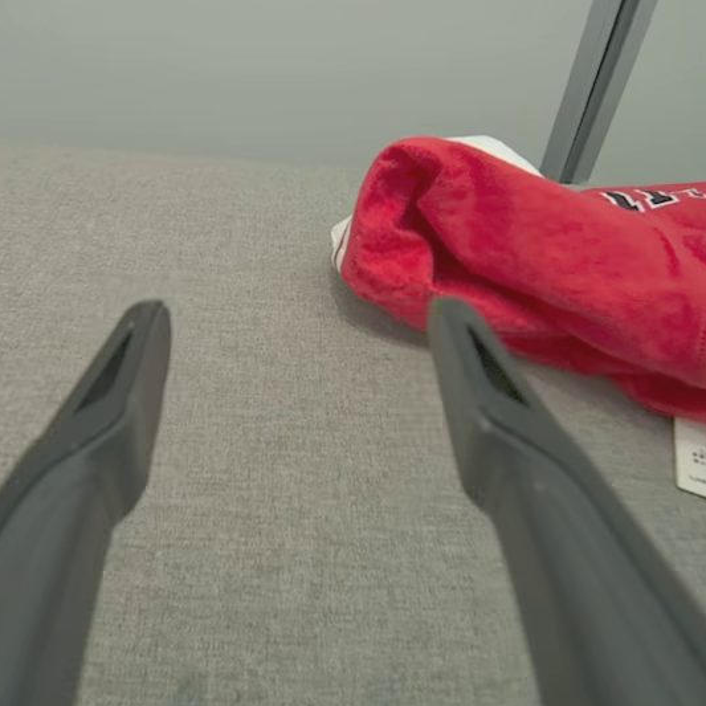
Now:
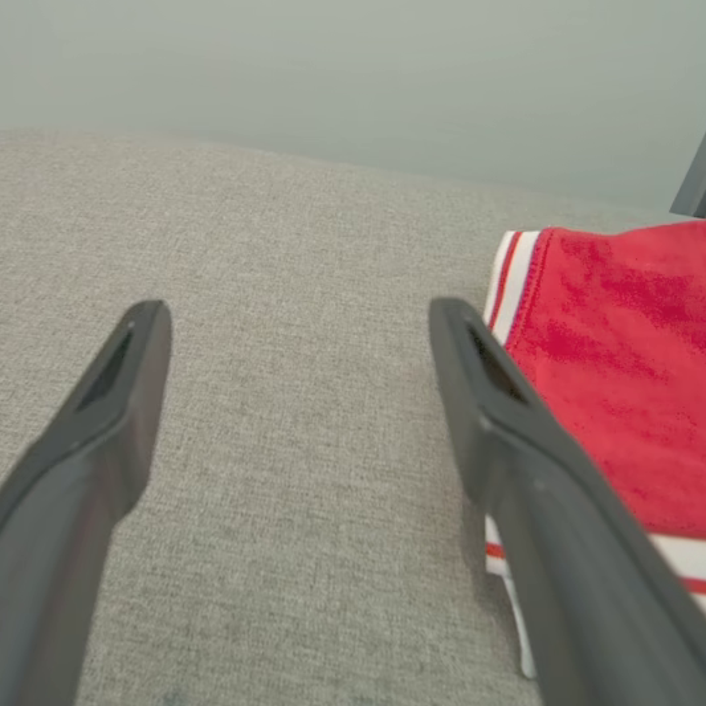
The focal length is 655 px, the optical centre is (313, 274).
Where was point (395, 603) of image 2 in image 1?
[214, 624]
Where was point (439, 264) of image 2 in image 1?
[283, 254]
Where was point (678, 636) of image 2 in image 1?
on the gripper
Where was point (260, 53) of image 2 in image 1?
[115, 48]
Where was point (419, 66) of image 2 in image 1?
[280, 52]
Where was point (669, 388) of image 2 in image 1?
hidden
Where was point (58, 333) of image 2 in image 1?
out of view
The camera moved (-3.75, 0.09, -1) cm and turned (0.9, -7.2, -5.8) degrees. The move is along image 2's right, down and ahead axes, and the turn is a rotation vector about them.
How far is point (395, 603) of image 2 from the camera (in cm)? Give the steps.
Match in image 1: (214, 624)
Lens distortion: small
Without the rotation = (214, 624) rotated by (-0.9, 7.2, 5.8) degrees = (261, 625)
Shift in x = 261 - 395 = -134 px
Pixels from centre = 261 - 313 = -52 px
Depth = (focal length · move right - pixels from centre · move ahead) / shift = (655 · (-3.75) - (-52) · (-1)) / (-134) = (-2456.25 - 52) / (-134) = -2508.25 / (-134) = 18.7 cm
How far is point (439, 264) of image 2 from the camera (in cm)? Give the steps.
Match in image 1: (283, 254)
Lens distortion: small
Without the rotation = (283, 254) rotated by (-0.9, 7.2, 5.8) degrees = (367, 265)
Shift in x = 367 - 439 = -72 px
Pixels from centre = 367 - 313 = 54 px
Depth = (focal length · move right - pixels from centre · move ahead) / shift = (655 · (-3.75) - 54 · (-1)) / (-72) = (-2456.25 - (-54)) / (-72) = -2402.25 / (-72) = 33.4 cm
